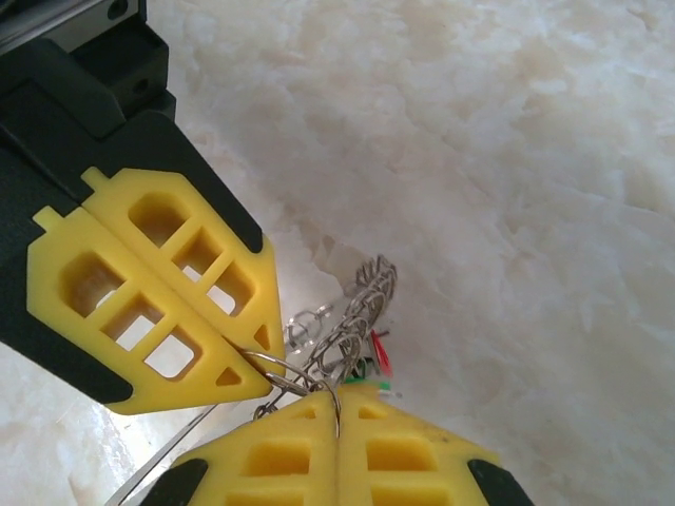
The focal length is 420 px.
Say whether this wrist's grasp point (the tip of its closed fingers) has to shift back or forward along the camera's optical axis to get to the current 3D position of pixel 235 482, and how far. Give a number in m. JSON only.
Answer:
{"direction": "back", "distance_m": 0.034}

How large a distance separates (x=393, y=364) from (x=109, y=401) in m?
0.173

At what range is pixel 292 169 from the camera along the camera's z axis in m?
0.294

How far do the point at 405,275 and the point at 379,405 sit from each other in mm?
176

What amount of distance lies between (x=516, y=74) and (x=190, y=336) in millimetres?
318

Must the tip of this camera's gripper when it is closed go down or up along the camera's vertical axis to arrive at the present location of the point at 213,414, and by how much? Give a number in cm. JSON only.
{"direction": "down", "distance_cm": 5.2}

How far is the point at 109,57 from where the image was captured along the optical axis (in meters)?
0.105

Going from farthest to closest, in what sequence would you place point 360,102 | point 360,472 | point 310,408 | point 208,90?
point 208,90
point 360,102
point 310,408
point 360,472

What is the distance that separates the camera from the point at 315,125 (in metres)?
0.309

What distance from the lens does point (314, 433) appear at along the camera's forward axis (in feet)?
0.235

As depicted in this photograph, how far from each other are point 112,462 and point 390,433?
0.715ft

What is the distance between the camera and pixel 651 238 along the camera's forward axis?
0.817ft

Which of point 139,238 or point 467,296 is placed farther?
point 467,296

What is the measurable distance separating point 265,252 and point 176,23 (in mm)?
367

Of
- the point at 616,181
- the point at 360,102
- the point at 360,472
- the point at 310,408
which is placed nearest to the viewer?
the point at 360,472

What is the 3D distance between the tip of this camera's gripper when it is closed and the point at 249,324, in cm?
3.0

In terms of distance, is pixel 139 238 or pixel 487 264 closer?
pixel 139 238

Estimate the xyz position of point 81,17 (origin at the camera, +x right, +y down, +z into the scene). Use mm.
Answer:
(-55, -51, 88)

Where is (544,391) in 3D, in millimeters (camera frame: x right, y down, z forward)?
(110, 72, 220)

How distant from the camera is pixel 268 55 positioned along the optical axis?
345mm

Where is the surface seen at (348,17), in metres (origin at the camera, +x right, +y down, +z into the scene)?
(0.009, -0.207, 0.355)

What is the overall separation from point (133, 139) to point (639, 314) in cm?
26.4

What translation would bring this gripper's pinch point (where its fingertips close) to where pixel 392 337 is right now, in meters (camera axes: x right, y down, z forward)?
(0.031, 0.011, 0.146)

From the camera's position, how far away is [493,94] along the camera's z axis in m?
0.306

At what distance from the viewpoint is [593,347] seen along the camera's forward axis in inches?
8.92

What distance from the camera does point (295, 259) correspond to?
10.44 inches

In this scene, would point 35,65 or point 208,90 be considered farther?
point 208,90
